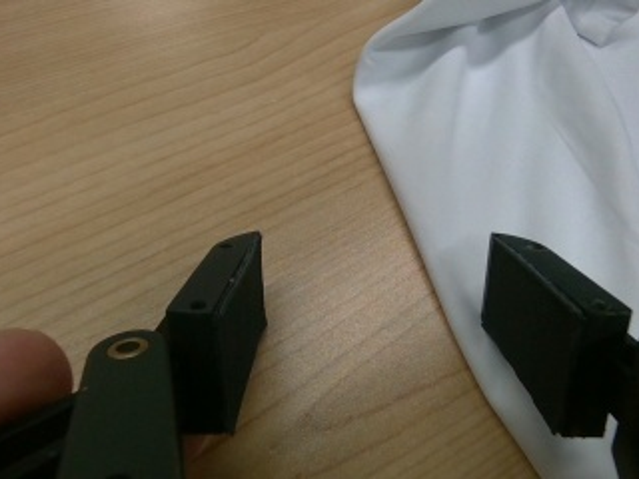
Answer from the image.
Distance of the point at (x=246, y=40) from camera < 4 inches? no
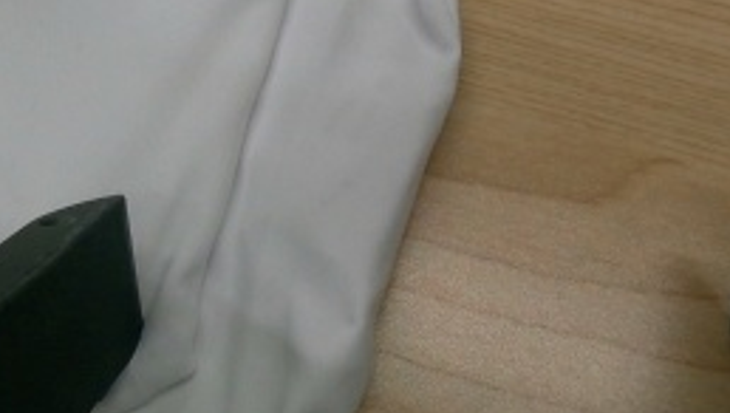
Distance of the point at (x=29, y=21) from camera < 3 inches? no
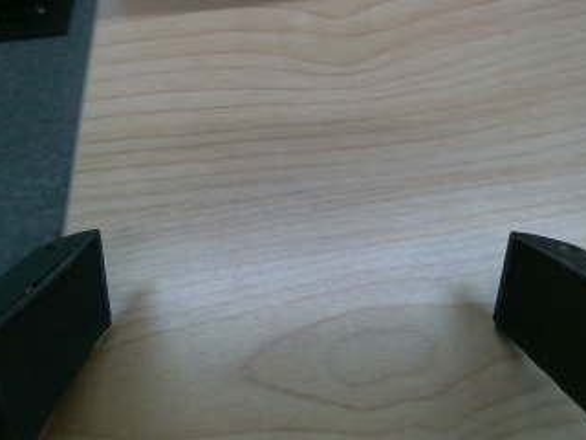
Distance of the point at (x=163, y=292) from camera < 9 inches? yes
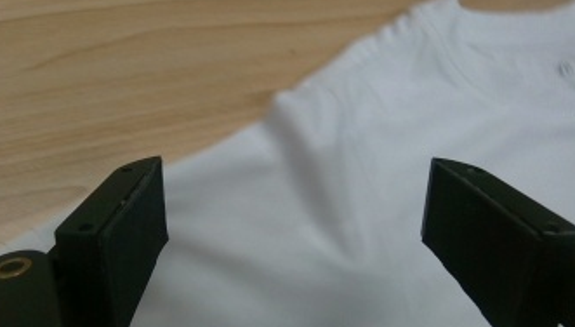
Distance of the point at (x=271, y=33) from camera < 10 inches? yes
